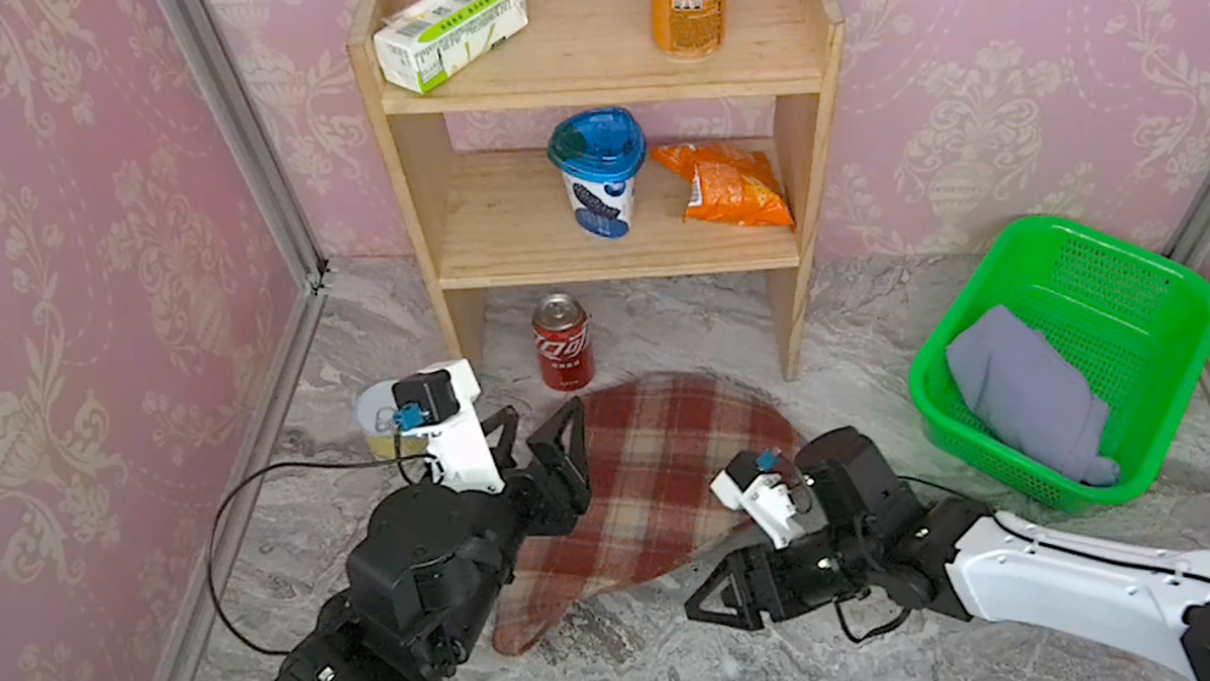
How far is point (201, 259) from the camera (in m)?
1.02
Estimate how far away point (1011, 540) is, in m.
0.61
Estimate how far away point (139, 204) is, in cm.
90.2
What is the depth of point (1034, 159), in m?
1.14
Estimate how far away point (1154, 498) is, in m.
1.00
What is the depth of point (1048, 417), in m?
0.99
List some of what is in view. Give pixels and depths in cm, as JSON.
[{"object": "lavender skirt", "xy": [1027, 392], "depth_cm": 99.6}, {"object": "orange snack bag", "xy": [727, 186], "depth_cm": 91.8}, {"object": "white green tissue box", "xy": [450, 28], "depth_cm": 74.7}, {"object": "wooden two-tier shelf", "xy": [481, 222], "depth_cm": 97.3}]
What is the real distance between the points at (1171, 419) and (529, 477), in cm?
71.5
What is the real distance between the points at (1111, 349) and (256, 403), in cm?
107.4
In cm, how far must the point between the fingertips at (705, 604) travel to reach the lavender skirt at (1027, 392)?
43.6
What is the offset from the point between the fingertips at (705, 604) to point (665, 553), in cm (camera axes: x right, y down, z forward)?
-4.0, -2.5, 9.7
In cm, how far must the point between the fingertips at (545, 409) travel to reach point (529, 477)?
11.6
